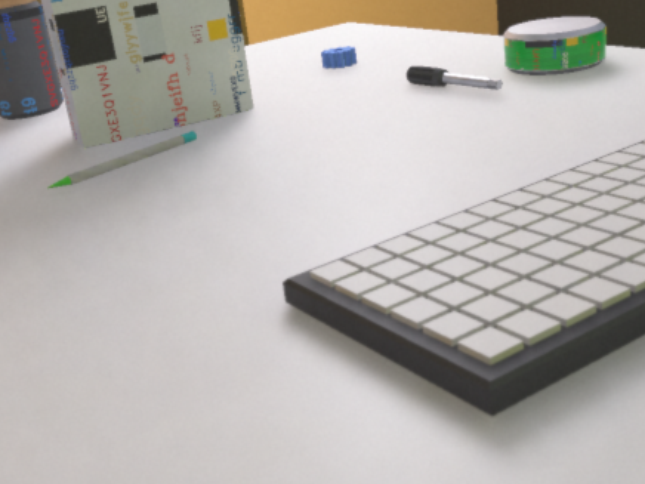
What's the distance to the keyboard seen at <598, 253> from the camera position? 375 mm or so.
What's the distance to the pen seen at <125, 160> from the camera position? 662 mm or so.
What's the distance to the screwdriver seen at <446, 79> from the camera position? 761 mm or so.
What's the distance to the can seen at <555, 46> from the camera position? 751 mm or so.
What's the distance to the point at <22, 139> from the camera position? 798 mm or so.
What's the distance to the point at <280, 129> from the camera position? 709 mm or so.
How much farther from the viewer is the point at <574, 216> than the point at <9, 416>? Just about 78 mm.
